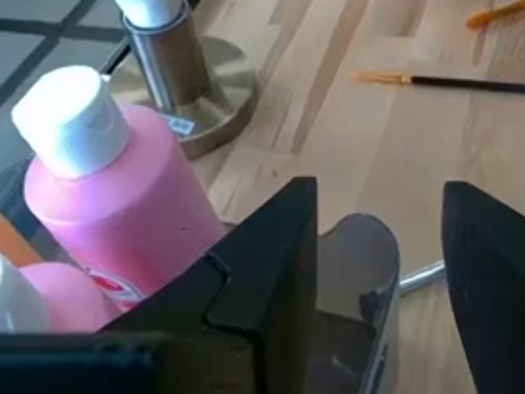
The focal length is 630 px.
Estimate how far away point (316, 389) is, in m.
0.272
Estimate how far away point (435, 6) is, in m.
0.446
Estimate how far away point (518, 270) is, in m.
0.073
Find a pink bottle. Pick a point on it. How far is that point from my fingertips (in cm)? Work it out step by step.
Where the fingertips would meet: pixel (384, 220), depth ≈ 11.0 cm
Pink bottle: pixel (102, 175), depth ≈ 19.2 cm
Forward = object depth - fingertip depth = 19.2 - 11.0 = 8.2 cm
Right of the fingertips ≈ -7.9 cm
Down from the fingertips ≈ 0.1 cm
Total distance = √(forward² + right² + down²) = √(8.2² + (-7.9)² + 0.1²) = 11.4 cm
